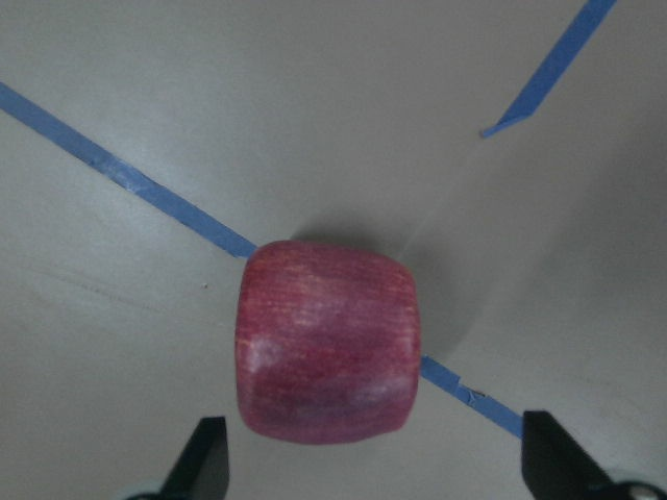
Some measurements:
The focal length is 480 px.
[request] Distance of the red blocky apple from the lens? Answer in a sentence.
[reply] The red blocky apple sits about 163 millimeters away.
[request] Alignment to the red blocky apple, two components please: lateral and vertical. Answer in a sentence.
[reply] Slide 14 millimeters left and 33 millimeters up.
